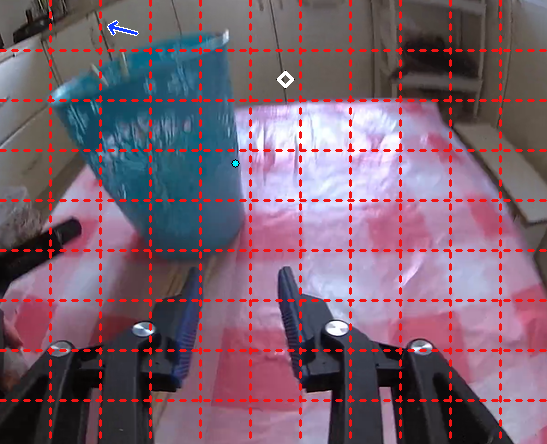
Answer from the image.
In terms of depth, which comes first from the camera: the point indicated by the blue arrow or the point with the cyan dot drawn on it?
the point with the cyan dot drawn on it
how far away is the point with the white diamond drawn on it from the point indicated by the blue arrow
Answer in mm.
805 mm
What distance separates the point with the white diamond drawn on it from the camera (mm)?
1018 mm
